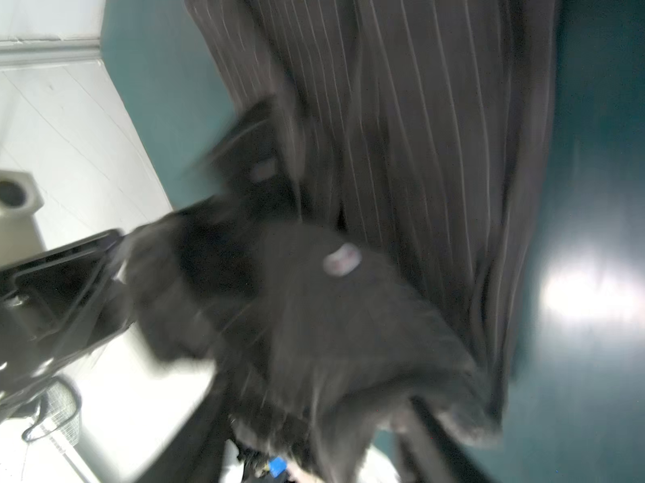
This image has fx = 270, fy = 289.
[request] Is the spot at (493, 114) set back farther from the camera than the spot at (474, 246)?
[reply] no
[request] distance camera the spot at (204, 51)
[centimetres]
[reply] 29.0 centimeters
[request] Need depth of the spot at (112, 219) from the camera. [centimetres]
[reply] 59.4 centimeters
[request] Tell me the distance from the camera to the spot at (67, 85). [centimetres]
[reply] 51.9 centimeters
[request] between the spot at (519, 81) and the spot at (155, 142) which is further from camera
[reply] the spot at (155, 142)
